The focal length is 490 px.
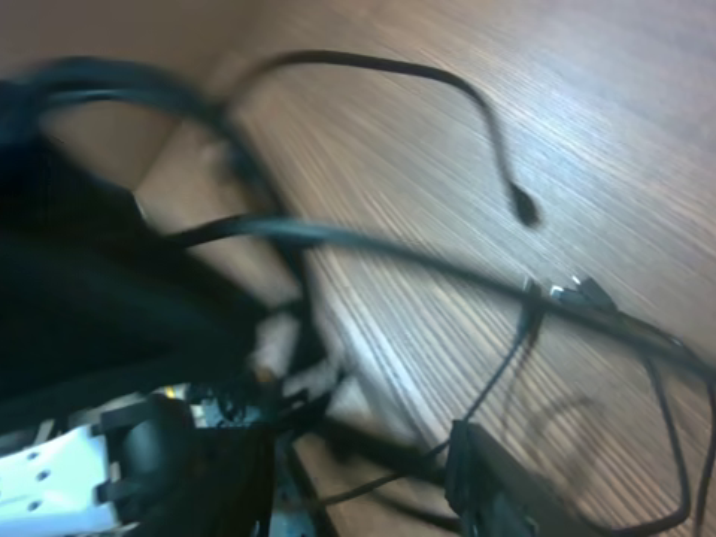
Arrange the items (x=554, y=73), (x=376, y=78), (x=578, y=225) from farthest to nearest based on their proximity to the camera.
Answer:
(x=376, y=78)
(x=554, y=73)
(x=578, y=225)

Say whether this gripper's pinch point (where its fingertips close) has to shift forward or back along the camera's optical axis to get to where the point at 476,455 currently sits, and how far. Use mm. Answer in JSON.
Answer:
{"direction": "back", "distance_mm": 18}

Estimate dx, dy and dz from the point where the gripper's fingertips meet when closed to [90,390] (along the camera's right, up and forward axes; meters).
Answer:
(-0.057, 0.010, 0.005)

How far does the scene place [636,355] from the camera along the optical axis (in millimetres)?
304

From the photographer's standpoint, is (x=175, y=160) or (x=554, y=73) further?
(x=175, y=160)

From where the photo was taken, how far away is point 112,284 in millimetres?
88

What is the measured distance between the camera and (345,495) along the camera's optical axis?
41.5 cm

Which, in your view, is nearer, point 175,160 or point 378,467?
point 378,467

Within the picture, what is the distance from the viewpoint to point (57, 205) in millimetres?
93

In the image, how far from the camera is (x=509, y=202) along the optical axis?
0.384m

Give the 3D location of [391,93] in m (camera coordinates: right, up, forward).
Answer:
(0.035, 0.180, 0.494)

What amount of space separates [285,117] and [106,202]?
527mm

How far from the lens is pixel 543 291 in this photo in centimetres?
35.0

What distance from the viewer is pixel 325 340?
0.470 meters

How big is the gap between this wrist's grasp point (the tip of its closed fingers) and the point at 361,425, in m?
0.342

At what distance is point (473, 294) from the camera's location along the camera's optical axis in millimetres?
385

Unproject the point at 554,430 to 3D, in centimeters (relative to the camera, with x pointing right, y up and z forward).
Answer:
(13.3, -11.0, 32.3)

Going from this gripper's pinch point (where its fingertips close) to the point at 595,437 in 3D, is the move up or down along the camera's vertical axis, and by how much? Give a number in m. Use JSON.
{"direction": "down", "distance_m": 0.075}

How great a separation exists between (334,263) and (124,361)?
0.392 metres

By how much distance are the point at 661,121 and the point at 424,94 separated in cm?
21.2

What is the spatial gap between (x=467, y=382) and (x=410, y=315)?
7.7cm

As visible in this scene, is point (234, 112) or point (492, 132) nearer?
point (492, 132)

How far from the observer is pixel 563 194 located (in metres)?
0.358

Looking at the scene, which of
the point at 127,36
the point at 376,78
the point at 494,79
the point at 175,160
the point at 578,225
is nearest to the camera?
the point at 578,225

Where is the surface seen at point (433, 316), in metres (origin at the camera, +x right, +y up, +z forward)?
(0.063, -0.040, 0.403)

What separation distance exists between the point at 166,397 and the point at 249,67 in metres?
0.478

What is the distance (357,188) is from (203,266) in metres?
0.402
